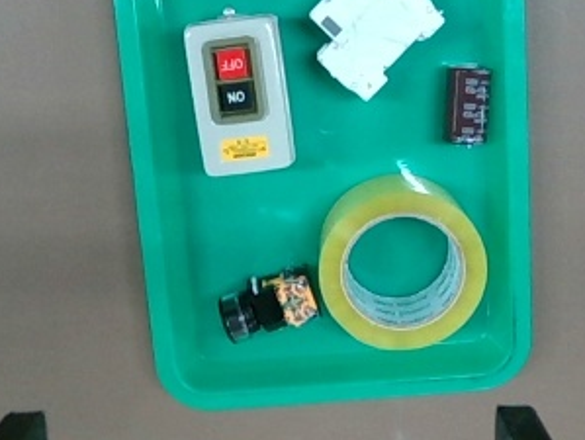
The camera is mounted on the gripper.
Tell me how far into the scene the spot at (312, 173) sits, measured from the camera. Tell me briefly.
Depth: 535 millimetres.
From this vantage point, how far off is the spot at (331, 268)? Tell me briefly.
About 505 millimetres from the camera.
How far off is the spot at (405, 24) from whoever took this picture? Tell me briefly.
Maybe 471 millimetres.
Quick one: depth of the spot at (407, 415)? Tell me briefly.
586 millimetres from the camera.
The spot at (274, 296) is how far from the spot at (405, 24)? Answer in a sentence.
It's about 204 millimetres.
